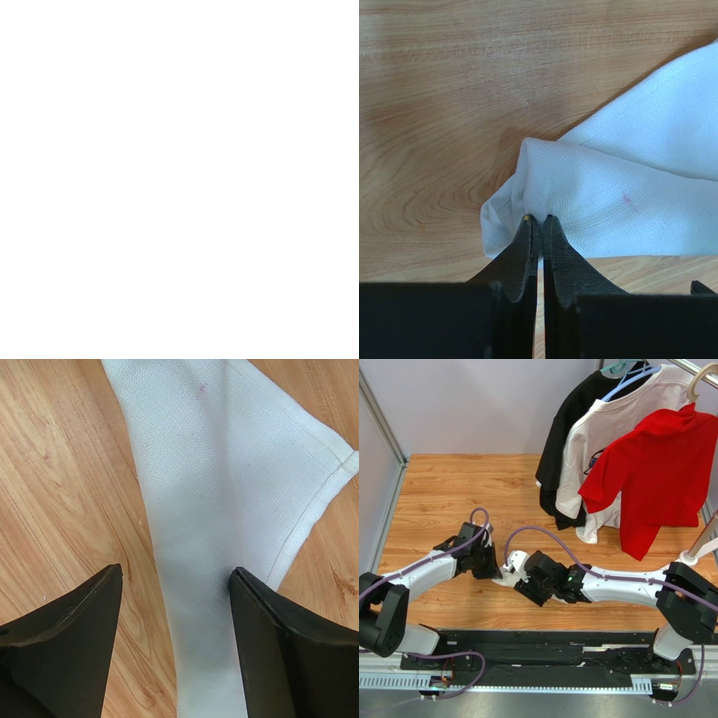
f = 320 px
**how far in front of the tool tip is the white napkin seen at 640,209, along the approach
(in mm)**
11mm

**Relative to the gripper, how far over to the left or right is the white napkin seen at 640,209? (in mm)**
48mm right

